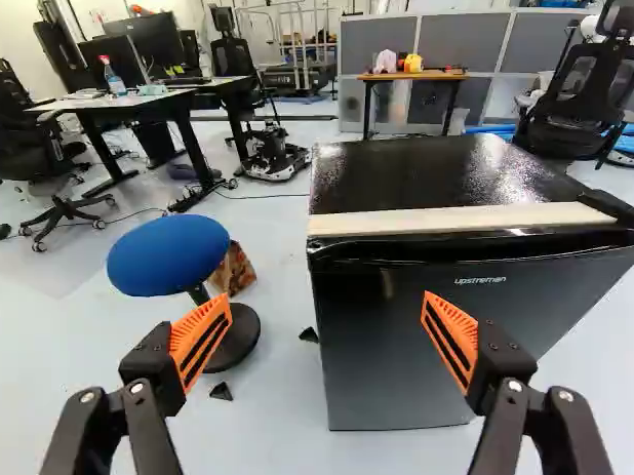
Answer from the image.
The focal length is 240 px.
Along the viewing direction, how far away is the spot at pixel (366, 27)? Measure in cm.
Roughly 248.7 centimetres from the viewpoint.
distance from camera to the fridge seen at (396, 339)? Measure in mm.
421 millimetres or so.
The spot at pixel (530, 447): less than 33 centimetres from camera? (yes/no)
No.
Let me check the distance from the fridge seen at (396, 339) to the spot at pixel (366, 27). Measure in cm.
Estimated: 310.3 centimetres.
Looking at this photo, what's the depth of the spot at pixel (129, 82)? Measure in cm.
The camera is 156.8 centimetres from the spot at pixel (129, 82).
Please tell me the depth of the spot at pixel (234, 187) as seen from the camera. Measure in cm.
Approximately 224.9 centimetres.
